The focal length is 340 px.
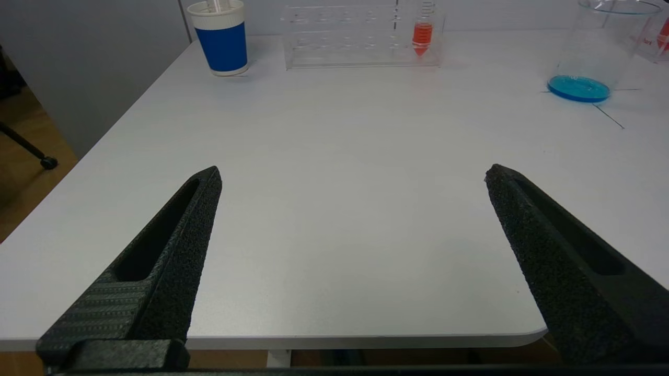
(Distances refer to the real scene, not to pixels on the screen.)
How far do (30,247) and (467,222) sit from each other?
1.174 feet

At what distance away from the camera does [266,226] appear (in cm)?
27.8

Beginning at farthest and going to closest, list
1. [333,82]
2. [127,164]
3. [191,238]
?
[333,82] → [127,164] → [191,238]

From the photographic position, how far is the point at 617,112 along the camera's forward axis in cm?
39.6

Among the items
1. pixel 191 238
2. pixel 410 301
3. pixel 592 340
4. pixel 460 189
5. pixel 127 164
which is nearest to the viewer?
pixel 592 340

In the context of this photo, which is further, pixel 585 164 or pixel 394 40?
pixel 394 40

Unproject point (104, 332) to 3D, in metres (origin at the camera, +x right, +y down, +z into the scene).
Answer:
(-0.043, 0.028, 0.063)

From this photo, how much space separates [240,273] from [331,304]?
0.233ft

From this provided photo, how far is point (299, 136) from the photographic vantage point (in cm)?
37.9

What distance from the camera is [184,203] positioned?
10.0 cm

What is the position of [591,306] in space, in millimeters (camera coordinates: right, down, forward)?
(55, 26, 70)

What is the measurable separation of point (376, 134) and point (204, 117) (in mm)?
214

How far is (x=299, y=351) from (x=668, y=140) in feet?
1.40

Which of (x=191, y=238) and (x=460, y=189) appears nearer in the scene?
(x=191, y=238)

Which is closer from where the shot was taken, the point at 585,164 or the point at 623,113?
the point at 585,164

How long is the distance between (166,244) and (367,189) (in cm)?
23.3

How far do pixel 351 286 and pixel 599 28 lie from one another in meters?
0.40

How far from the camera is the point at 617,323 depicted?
64mm

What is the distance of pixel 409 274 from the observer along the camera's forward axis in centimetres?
23.9

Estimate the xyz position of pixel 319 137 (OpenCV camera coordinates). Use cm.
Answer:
(-1.3, -5.3, 37.6)

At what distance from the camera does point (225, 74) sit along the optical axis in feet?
1.67

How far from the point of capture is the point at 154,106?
0.45 meters

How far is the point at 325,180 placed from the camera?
32.0 cm
